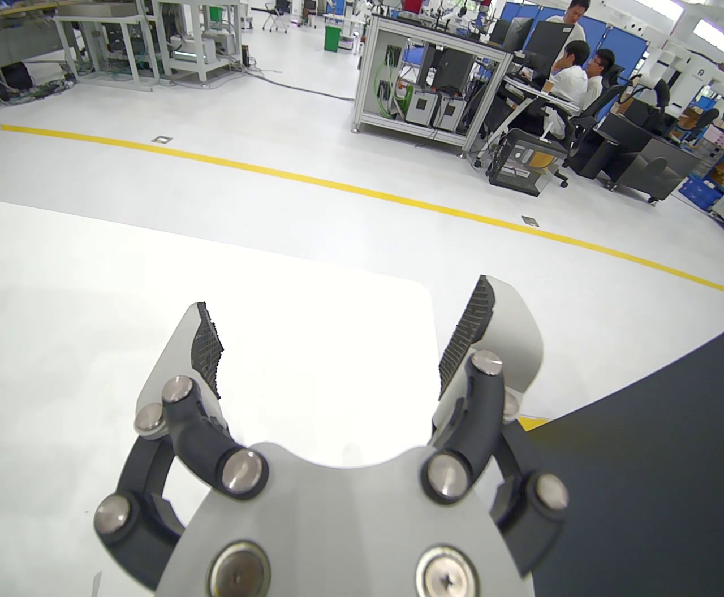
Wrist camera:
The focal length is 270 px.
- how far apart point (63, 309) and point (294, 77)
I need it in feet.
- 14.1 ft
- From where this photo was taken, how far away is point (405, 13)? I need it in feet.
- 6.9 ft
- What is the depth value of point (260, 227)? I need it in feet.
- 5.0 ft
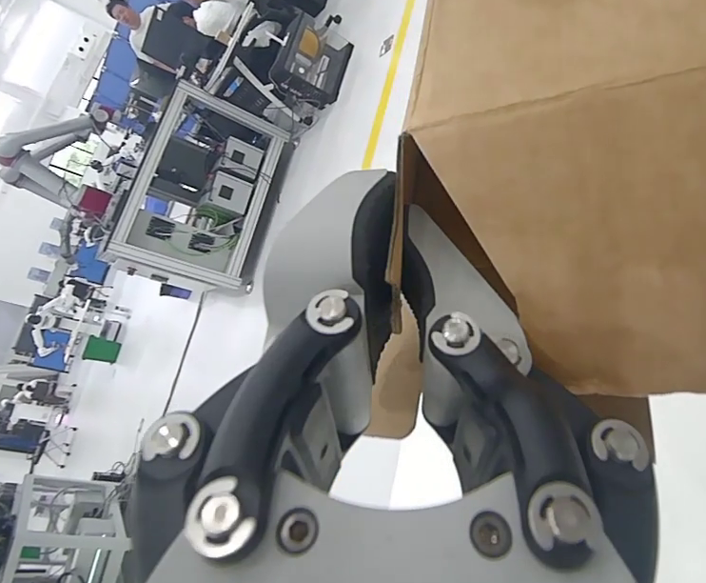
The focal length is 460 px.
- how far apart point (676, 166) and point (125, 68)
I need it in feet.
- 17.9 ft
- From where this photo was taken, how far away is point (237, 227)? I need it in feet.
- 10.1 ft
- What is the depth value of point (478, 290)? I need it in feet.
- 0.3 ft
